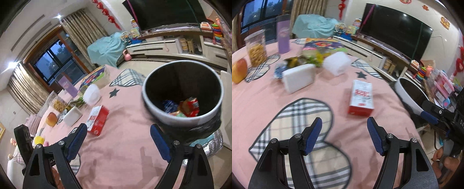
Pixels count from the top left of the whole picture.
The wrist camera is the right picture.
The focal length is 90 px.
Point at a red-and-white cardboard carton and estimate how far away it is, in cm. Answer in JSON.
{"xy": [361, 98], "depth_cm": 18.2}
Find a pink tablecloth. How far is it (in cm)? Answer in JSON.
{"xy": [333, 93], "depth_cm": 21.4}
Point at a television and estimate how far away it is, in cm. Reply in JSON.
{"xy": [395, 30], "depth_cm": 91.8}
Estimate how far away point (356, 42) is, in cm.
138.4
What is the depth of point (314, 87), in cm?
21.3
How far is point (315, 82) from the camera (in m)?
0.227
